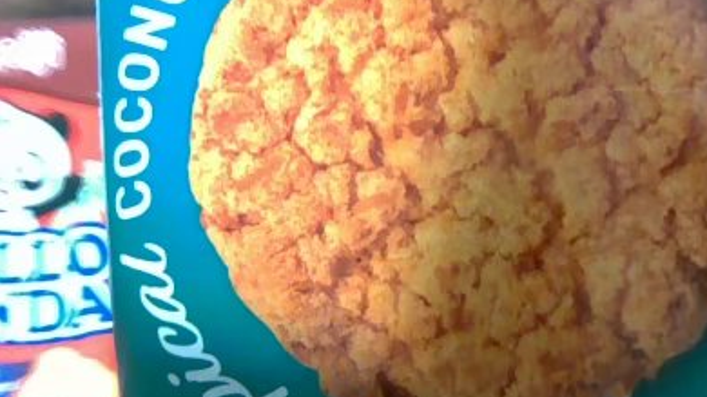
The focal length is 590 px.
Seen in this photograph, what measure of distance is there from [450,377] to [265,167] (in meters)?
0.03

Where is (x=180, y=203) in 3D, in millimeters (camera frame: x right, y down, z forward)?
(-19, 1, 69)

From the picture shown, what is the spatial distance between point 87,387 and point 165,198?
0.10 meters

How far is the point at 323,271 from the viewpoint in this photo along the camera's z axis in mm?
65

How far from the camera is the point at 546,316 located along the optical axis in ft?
0.20

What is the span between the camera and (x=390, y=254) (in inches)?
2.54

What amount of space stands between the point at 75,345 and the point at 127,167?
0.10 metres

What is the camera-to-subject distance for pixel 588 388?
0.06 meters

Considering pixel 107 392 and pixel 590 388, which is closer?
pixel 590 388

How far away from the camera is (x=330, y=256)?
65mm

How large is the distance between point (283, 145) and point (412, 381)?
3.0 cm

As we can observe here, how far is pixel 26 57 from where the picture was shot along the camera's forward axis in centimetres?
16.0

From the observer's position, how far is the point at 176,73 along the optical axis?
0.234 feet

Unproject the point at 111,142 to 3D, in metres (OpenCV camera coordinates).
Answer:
(-0.027, -0.006, 0.071)

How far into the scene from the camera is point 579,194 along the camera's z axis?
61mm

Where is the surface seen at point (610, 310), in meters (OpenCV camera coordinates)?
(0.027, 0.012, 0.059)

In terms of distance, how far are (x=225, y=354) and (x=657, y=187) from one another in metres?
0.05

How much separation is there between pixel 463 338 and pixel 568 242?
0.01 meters

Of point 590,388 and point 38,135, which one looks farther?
point 38,135

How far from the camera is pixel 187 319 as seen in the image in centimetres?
6.6

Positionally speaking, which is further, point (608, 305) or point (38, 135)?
point (38, 135)
